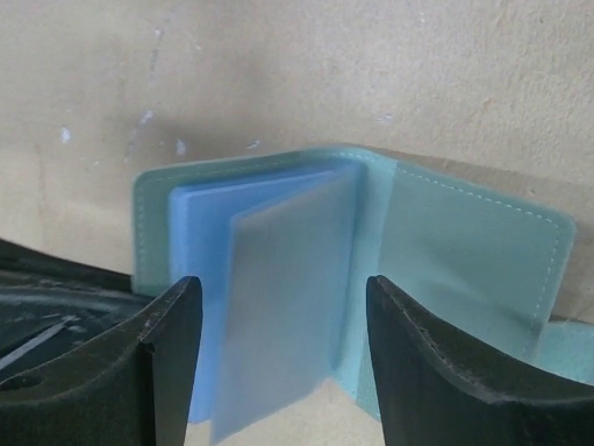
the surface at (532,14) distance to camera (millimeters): 151
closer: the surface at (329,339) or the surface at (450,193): surface at (450,193)
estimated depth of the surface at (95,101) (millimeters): 234
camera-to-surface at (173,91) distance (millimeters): 214
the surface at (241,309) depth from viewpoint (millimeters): 164
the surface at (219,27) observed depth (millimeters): 196
